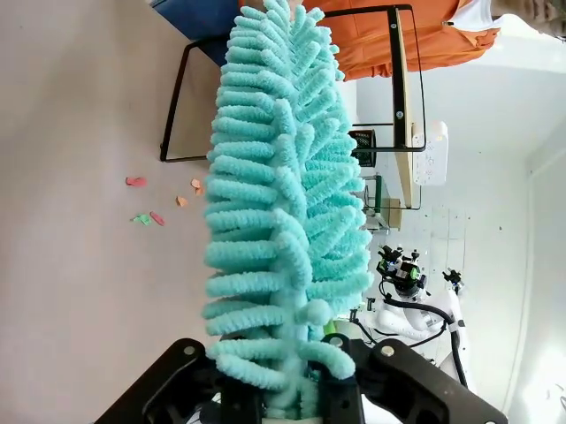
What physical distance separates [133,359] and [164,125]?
1.127 feet

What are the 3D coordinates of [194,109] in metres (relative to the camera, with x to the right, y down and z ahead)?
(-0.163, -0.204, 0.505)

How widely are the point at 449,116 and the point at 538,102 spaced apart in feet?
2.843

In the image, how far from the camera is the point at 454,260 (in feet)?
9.839

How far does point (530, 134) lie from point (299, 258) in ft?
11.417

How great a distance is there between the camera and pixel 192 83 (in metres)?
0.492

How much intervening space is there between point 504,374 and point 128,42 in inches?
147.16

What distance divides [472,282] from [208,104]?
3.196 m

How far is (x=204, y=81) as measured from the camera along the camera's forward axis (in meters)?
0.525

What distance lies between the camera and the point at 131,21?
13.64 inches

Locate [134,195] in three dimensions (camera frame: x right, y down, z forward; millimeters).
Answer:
(-208, -44, 395)

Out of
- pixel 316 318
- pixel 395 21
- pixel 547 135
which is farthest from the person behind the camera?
pixel 547 135

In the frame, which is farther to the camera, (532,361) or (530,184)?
(530,184)

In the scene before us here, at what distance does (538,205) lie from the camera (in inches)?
106.46

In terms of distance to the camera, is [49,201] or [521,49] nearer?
[49,201]

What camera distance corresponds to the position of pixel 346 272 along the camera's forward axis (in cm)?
11.0

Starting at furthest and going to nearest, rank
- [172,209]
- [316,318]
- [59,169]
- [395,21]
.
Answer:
[172,209], [395,21], [59,169], [316,318]

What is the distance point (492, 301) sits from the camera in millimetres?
2770

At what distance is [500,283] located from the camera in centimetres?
277.4

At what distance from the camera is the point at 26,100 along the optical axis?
22.9cm

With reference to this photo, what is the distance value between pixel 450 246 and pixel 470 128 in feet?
3.988

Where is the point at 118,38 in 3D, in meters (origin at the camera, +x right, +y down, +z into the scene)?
(-0.230, -0.255, 0.332)

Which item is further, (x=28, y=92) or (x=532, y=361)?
(x=532, y=361)
